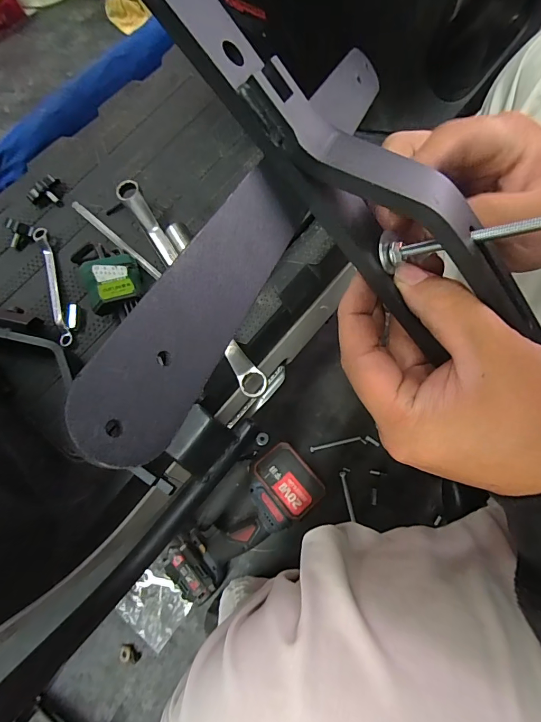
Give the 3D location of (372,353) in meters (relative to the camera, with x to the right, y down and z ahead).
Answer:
(0.049, -0.004, 0.184)

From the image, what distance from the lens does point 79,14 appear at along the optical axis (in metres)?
1.054

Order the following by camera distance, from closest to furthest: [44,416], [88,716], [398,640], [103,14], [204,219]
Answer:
[398,640] → [44,416] → [204,219] → [88,716] → [103,14]

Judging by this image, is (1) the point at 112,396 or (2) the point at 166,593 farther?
(2) the point at 166,593

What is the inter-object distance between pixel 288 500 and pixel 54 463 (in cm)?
36.4

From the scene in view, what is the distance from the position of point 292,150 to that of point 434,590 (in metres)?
0.231

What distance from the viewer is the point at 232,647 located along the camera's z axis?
0.559 ft

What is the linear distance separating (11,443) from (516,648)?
0.352m

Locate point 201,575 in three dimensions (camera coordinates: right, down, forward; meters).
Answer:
(-0.104, 0.324, 0.573)

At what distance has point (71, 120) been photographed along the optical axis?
484 millimetres

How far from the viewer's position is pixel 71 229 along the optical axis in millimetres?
416

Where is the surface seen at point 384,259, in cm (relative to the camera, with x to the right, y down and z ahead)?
(5.8, -5.2, 19.2)

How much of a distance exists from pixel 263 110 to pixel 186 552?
0.596 m

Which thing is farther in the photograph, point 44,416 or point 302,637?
point 44,416

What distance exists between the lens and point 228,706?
0.489ft

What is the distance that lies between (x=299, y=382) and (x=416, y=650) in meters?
0.566

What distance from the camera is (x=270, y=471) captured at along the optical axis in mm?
601

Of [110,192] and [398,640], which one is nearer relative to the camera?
[398,640]

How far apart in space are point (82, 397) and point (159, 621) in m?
0.651

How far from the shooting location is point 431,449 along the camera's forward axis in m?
0.167

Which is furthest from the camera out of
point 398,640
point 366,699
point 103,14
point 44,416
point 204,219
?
point 103,14

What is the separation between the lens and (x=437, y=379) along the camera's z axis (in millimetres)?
175

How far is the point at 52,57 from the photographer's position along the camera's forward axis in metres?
1.012
